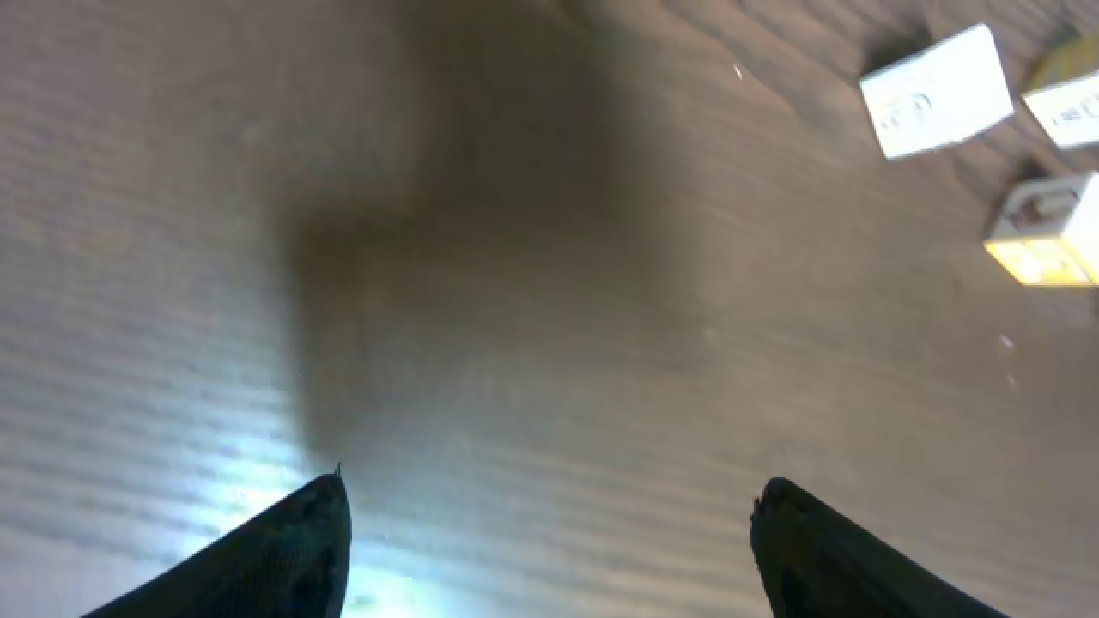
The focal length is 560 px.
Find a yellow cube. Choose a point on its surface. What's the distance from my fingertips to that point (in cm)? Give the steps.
Where the fingertips would meet: pixel (547, 507), depth ≈ 9.5 cm
Yellow cube: pixel (1043, 239), depth ≈ 20.6 cm
Forward = object depth - fingertip depth = 20.6 - 9.5 = 11.1 cm
Right of the fingertips ≈ 18.4 cm
Down from the fingertips ≈ -6.0 cm
Total distance = sqrt(forward^2 + right^2 + down^2) = sqrt(11.1^2 + 18.4^2 + (-6.0)^2) = 22.3 cm
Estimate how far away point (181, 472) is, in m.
0.144
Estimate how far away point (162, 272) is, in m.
0.141
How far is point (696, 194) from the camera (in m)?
0.187
